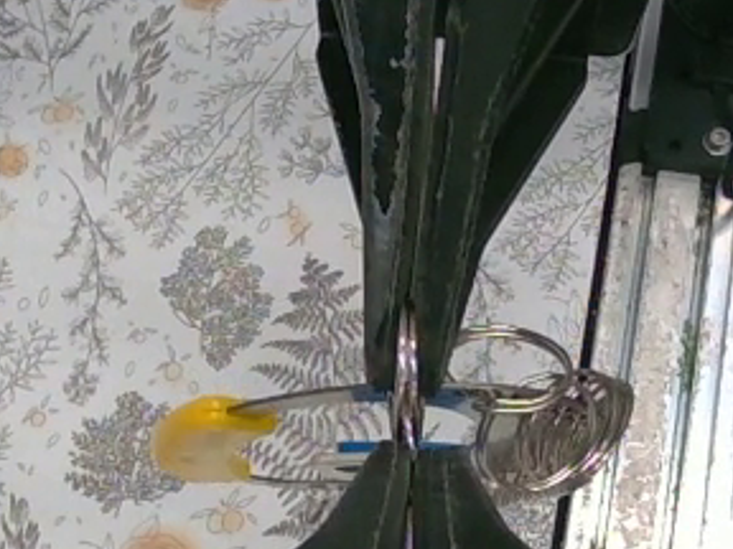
- What's the camera's distance to point <199, 514>? I need it in mm. Return JSON.
- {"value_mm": 473}
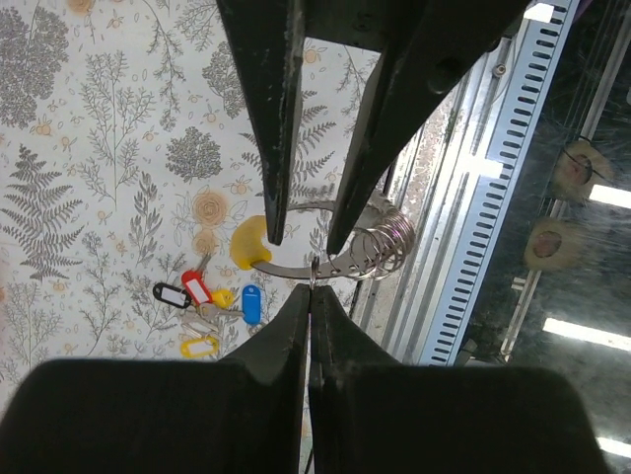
- What's the camera's distance to point <601, 284>? I need it in mm. Return JSON.
- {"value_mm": 421}
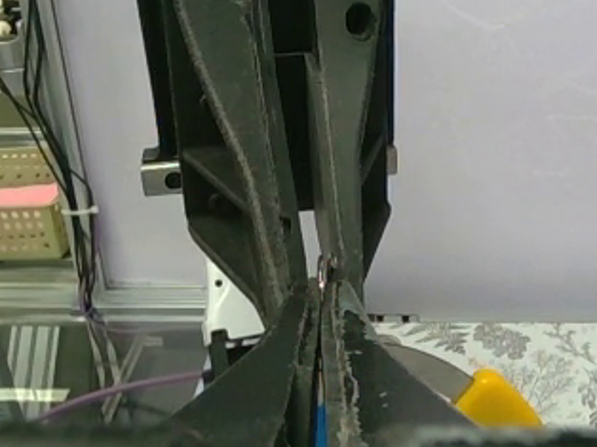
- What's the camera's distance to point <561, 58>? I need it in mm. Return JSON.
- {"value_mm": 748}
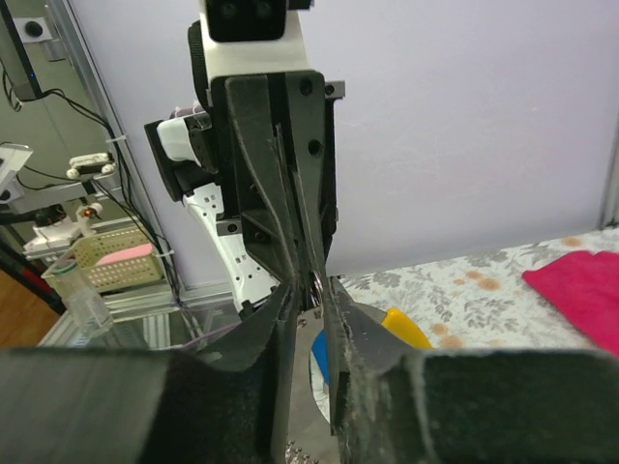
- What's the camera's distance to point <552, 340>? I need it in mm. Return JSON.
- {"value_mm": 581}
